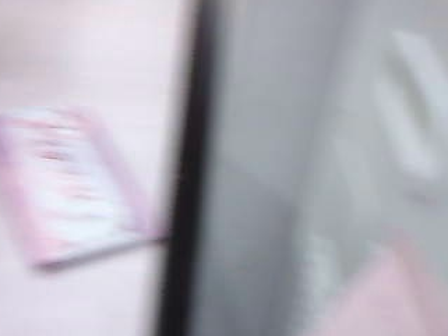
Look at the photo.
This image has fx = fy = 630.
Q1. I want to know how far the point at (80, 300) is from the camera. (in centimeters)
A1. Approximately 31.0 cm.

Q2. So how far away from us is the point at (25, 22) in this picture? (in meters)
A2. I'd estimate 0.536 m.

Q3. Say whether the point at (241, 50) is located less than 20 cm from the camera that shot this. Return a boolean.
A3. False

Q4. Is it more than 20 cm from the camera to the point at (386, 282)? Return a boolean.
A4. True

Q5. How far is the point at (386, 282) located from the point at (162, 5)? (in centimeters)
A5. Around 40.3 cm, point to point.

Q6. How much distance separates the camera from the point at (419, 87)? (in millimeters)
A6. Approximately 261 mm.

